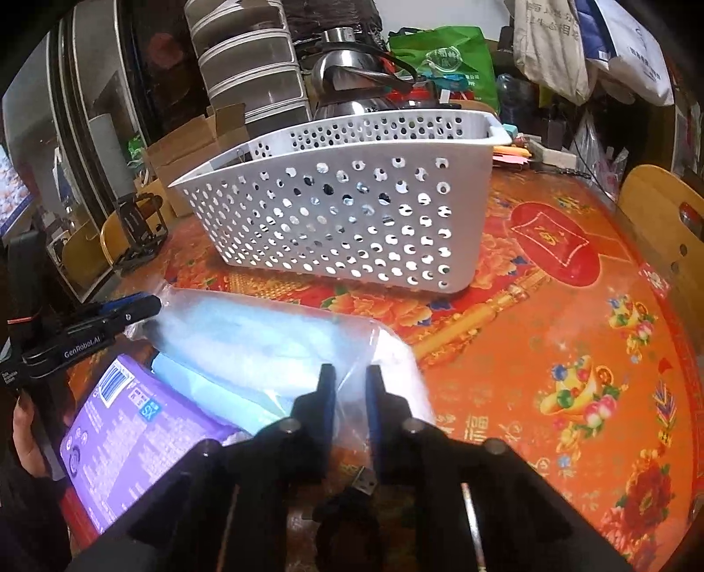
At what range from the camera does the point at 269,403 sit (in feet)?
0.468

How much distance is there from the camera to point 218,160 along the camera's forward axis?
26.5 cm

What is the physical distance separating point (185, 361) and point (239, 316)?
0.185 feet

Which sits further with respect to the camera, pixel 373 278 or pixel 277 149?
pixel 277 149

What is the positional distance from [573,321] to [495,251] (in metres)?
0.106

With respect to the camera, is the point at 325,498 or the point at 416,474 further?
the point at 325,498

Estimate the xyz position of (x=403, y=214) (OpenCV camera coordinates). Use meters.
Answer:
(0.033, -0.053, 0.153)

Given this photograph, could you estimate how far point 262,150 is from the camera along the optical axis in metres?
0.324

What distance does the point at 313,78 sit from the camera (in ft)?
1.101

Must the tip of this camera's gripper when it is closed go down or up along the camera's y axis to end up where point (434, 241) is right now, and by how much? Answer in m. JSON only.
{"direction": "up", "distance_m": 0.075}

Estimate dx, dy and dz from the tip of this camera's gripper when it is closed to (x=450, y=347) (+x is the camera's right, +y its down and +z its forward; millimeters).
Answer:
(68, -6, 44)

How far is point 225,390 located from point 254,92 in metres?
0.611

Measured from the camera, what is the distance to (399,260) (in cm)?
18.5

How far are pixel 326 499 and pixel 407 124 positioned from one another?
0.364m

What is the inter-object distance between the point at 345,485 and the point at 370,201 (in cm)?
16.3

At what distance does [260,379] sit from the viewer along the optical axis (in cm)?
15.3

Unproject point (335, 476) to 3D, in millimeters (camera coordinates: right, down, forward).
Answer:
(-7, 96, 127)

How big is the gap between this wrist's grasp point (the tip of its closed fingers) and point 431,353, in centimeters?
7.0

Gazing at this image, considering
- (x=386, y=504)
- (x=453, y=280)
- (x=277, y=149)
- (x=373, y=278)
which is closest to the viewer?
(x=386, y=504)

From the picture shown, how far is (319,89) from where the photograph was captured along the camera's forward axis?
0.332 metres

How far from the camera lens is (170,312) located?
21.1 cm

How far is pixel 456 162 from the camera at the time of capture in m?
0.115

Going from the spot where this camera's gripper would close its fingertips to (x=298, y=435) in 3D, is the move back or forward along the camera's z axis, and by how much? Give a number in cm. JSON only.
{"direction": "back", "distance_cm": 5.3}

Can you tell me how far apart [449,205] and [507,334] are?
0.101 metres

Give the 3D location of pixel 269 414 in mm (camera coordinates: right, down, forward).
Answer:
(-44, 63, 138)

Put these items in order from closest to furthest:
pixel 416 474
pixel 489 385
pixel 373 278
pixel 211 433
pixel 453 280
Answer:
pixel 416 474 → pixel 211 433 → pixel 489 385 → pixel 453 280 → pixel 373 278

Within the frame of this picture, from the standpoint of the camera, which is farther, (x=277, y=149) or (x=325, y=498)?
(x=277, y=149)
